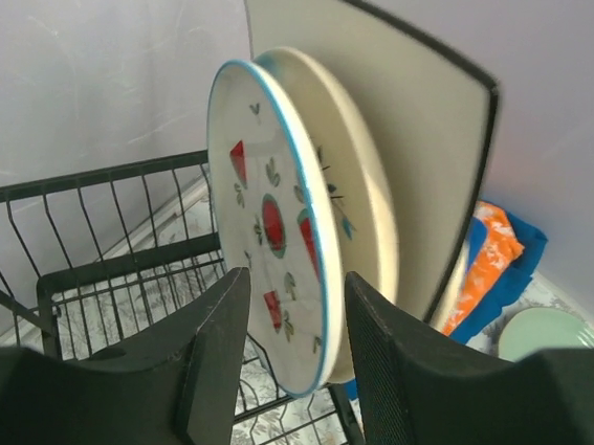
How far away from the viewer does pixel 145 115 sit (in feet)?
1.441

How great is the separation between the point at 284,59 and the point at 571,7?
1.303 feet

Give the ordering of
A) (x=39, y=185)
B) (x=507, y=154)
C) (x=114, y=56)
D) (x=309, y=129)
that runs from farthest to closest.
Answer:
(x=507, y=154), (x=114, y=56), (x=39, y=185), (x=309, y=129)

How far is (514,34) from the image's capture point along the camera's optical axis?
48.4cm

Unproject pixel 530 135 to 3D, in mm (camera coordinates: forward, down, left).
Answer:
(546, -116, -312)

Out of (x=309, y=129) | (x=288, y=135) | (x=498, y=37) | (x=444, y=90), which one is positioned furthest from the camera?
(x=498, y=37)

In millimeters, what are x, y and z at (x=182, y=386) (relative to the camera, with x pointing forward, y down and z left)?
(66, 27, 19)

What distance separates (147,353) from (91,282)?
1.536ft

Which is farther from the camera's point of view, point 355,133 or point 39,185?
point 39,185

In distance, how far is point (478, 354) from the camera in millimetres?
75

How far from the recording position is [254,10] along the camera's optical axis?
26.7 cm

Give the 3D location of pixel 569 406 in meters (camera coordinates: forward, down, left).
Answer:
(0.030, 0.014, -0.021)

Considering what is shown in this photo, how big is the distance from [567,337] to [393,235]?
22.47 inches

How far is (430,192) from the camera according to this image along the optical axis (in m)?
0.171

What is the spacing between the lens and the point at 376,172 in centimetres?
18.6

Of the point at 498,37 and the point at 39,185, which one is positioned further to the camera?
the point at 498,37

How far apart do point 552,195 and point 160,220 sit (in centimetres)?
55.5

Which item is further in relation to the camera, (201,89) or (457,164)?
(201,89)

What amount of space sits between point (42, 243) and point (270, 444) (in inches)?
13.40

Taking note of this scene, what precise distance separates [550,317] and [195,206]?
0.552 m

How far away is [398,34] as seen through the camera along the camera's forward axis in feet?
0.529

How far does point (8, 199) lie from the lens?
0.998 ft

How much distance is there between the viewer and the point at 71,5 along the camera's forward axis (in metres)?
0.291
